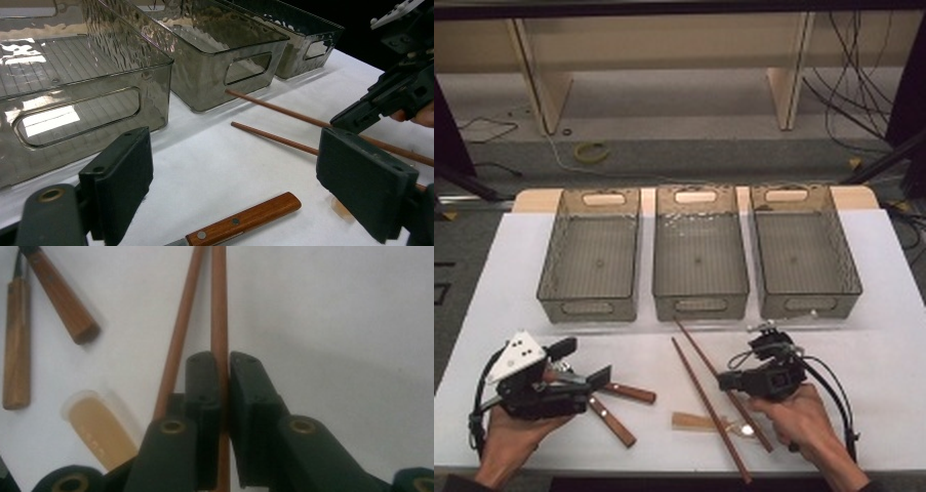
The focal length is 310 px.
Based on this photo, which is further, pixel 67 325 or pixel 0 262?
pixel 0 262

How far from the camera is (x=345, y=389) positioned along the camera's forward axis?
0.380 feet

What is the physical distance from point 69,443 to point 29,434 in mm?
38

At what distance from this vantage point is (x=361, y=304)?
120mm

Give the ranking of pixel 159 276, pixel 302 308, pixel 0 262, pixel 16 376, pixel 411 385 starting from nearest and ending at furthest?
pixel 411 385 < pixel 302 308 < pixel 159 276 < pixel 16 376 < pixel 0 262

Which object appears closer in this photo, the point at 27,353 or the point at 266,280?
the point at 266,280

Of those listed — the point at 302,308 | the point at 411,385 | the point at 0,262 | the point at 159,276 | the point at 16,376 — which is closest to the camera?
the point at 411,385

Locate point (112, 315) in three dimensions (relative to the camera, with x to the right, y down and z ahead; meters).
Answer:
(-0.062, -0.031, 0.177)

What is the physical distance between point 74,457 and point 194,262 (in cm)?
12.3

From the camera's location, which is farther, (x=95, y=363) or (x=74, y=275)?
(x=74, y=275)

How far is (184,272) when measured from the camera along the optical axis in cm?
16.1

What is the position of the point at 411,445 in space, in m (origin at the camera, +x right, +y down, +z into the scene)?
(0.062, 0.025, 0.104)

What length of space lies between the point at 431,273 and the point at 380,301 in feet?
0.060

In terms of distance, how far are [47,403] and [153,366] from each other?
8.1 centimetres

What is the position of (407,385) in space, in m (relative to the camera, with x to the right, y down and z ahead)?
(0.064, 0.005, 0.108)

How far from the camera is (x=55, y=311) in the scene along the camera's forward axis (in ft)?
0.659

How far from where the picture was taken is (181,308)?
6.01 inches

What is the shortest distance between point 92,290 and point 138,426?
0.096m

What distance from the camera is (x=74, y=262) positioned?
205mm

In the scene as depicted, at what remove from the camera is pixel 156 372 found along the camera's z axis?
153 millimetres

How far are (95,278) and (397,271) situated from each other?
0.165 metres

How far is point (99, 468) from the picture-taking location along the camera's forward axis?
154 mm

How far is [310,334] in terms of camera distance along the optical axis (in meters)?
0.126
